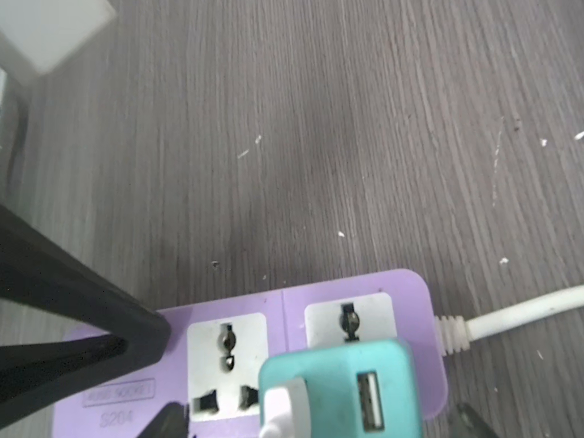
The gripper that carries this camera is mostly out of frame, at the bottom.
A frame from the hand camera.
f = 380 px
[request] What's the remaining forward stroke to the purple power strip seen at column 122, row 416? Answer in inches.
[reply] Looks like 1.3 inches.
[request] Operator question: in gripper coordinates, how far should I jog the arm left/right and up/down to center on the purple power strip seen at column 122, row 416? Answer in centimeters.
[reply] It's 8.1 centimeters left and 4.5 centimeters down.
